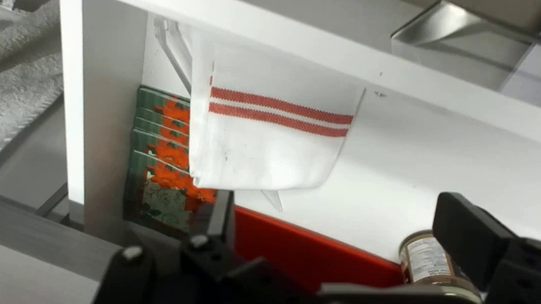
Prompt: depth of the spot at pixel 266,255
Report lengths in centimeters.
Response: 48.1 cm

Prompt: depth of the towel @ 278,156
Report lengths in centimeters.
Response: 38.3 cm

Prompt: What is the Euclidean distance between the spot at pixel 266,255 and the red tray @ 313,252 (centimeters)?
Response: 6.2 cm

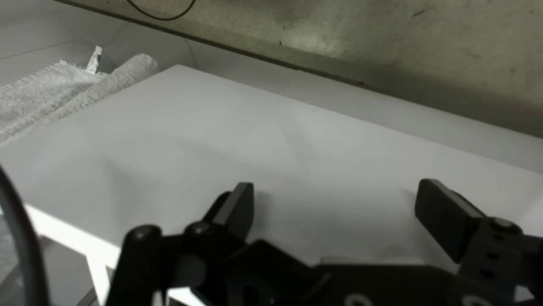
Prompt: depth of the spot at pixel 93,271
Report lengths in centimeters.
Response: 23.3 cm

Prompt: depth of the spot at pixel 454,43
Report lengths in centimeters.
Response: 77.8 cm

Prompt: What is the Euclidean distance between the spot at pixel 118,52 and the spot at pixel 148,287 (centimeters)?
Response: 83.8 cm

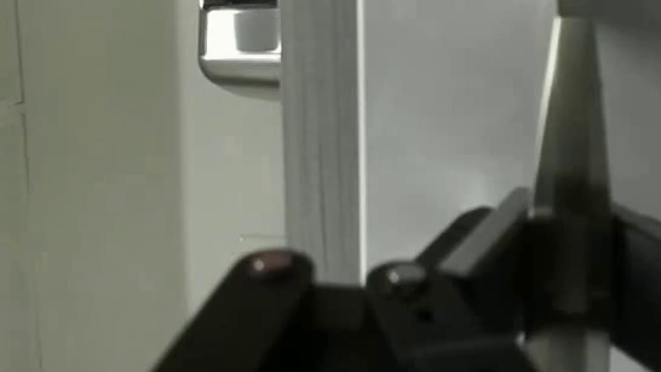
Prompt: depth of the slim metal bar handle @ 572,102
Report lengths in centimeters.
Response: 15.4 cm

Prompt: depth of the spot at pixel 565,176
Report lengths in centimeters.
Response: 15.0 cm

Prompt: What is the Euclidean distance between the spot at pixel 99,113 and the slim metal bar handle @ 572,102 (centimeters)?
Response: 90.2 cm

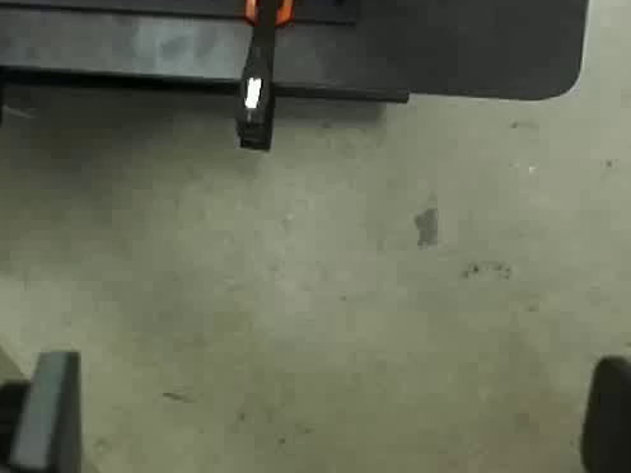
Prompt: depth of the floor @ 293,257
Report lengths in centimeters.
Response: 137.3 cm

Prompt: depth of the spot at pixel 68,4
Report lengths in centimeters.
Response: 61.4 cm

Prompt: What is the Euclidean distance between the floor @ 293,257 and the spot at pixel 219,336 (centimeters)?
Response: 16.1 cm

